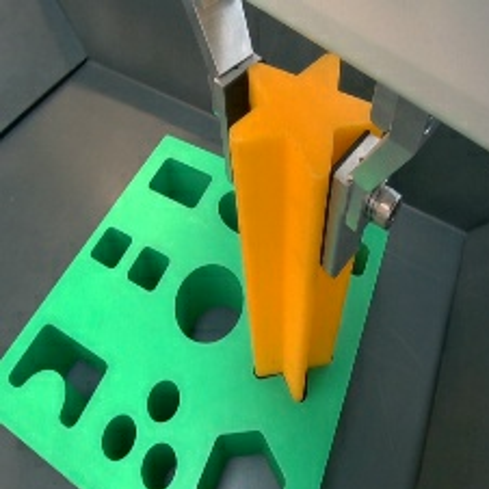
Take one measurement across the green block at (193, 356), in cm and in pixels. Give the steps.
Physical span ≈ 22.9 cm
Edges: (51, 292), (335, 420)
Span in the image = √((335 - 51)² + (420 - 292)²) = 312 px
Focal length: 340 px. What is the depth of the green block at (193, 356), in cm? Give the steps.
Distance = focal length · physical span / span in the image = 340 · 22.9 / 312 = 25.0 cm
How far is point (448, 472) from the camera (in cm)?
23.3
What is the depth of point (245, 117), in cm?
12.3
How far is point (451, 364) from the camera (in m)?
0.277
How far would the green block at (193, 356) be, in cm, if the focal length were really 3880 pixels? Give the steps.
Distance = focal length · physical span / span in the image = 3880 · 22.9 / 312 = 284.8 cm
